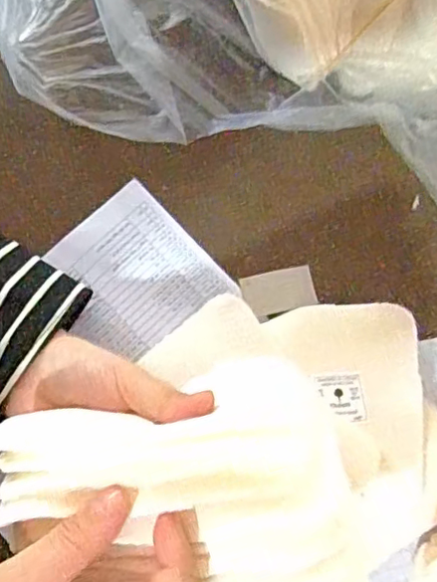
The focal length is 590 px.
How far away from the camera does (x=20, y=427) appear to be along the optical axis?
289 millimetres

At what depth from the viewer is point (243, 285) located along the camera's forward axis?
0.384m

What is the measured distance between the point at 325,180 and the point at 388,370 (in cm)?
12.9

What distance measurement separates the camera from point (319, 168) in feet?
1.308

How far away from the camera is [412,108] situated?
384mm

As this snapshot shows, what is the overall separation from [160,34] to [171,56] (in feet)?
0.061

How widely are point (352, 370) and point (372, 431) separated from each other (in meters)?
0.036

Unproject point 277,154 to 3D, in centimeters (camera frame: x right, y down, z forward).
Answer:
(3.7, -9.0, 39.3)

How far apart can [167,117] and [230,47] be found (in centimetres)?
6.6

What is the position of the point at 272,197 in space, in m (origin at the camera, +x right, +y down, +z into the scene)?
(0.035, -0.064, 0.410)

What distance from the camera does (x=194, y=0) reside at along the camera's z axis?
0.399 metres

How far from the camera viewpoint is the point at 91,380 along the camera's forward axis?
0.305 meters

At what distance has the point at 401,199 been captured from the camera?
40.7cm

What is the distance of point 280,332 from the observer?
37.6 cm

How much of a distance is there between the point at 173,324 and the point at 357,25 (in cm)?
20.5

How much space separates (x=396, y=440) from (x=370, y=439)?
0.045 ft

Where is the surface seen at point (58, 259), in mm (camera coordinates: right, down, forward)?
(-104, -21, 370)

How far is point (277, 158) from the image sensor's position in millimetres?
395
